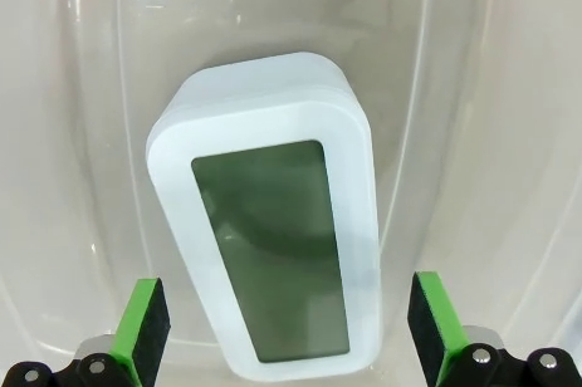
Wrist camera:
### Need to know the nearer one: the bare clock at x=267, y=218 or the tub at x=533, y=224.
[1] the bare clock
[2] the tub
[1]

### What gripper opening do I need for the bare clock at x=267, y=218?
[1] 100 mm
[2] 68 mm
[2]

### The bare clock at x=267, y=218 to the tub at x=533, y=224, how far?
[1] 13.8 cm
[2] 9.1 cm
[1]

